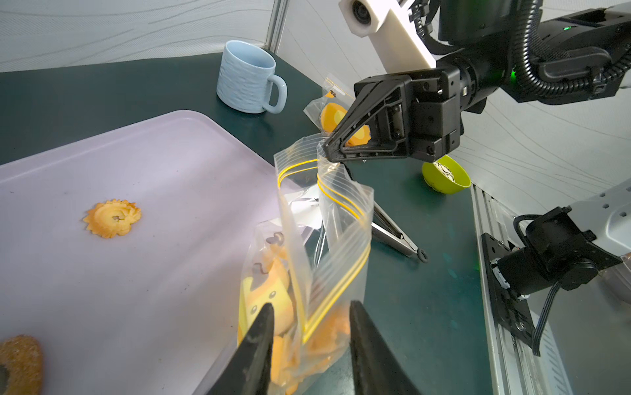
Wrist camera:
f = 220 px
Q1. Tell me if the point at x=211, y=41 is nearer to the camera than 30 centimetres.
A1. No

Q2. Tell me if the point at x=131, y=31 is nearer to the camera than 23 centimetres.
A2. No

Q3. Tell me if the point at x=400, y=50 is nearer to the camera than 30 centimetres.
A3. Yes

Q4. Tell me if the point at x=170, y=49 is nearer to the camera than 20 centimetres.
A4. No

